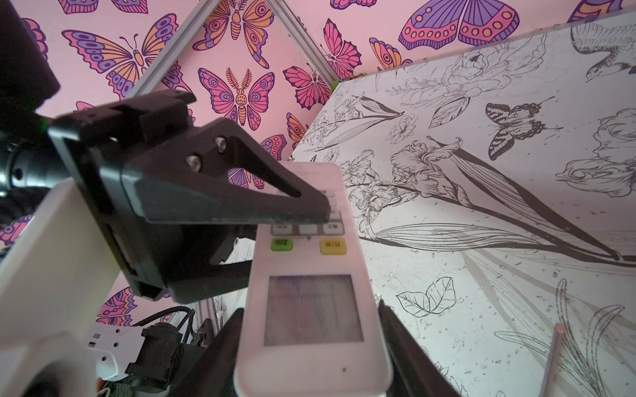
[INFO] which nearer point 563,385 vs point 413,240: point 563,385
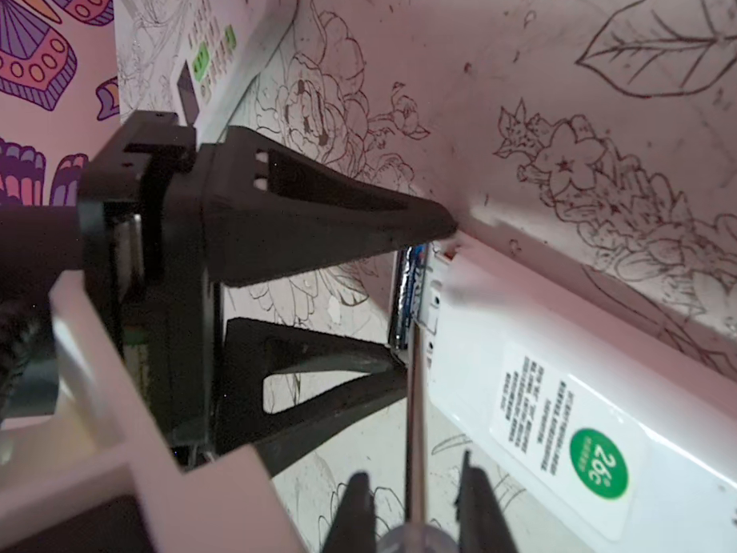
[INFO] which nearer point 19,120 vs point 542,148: point 542,148
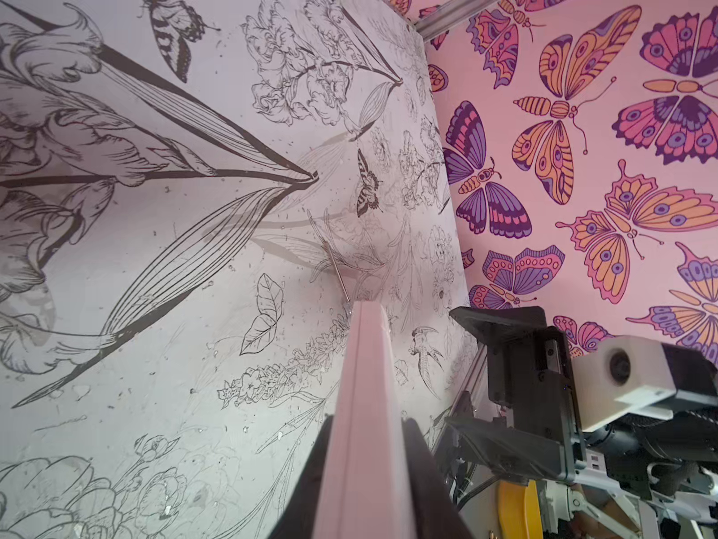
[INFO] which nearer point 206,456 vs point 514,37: point 206,456
